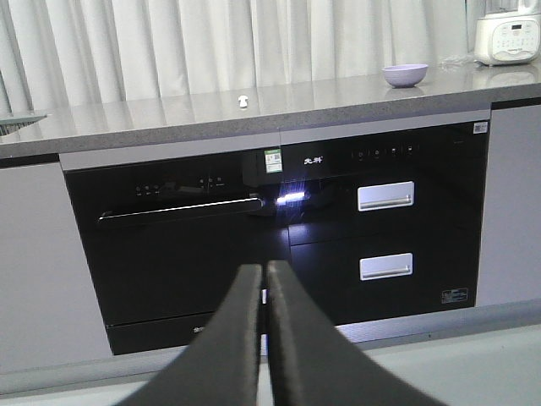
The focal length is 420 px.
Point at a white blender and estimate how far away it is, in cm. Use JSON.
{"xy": [508, 30], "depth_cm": 144.1}
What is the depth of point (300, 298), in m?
0.095
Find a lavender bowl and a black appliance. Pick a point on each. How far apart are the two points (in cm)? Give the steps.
Lavender bowl: pixel (399, 75), depth: about 124.4 cm
Black appliance: pixel (373, 216), depth: about 124.2 cm
Gap across the image: about 42.2 cm
Depth gap = 124.4 - 124.2 = 0.2 cm
Distance = sqrt(gap across the image^2 + depth gap^2) = sqrt(42.2^2 + 0.2^2) = 42.2 cm
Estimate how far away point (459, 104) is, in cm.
112.7
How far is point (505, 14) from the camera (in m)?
1.448
